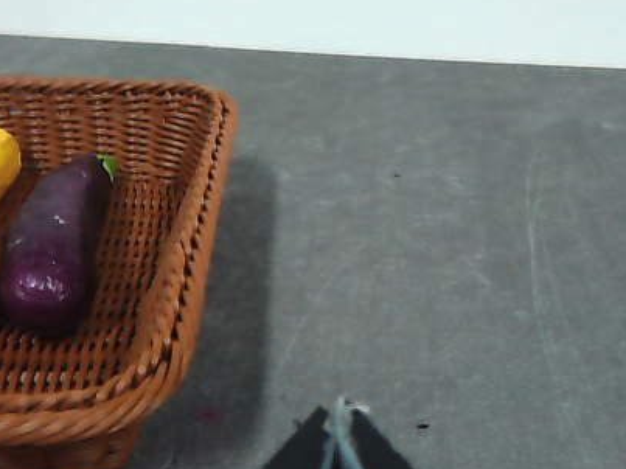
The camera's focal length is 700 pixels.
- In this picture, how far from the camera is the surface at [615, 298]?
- Around 371 mm
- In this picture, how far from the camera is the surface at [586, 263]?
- Around 400 mm
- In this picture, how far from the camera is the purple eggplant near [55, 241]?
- Around 300 mm
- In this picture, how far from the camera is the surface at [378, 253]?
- Around 402 mm
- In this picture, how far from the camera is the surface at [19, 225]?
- Around 311 mm
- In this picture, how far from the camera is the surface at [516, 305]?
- Around 363 mm
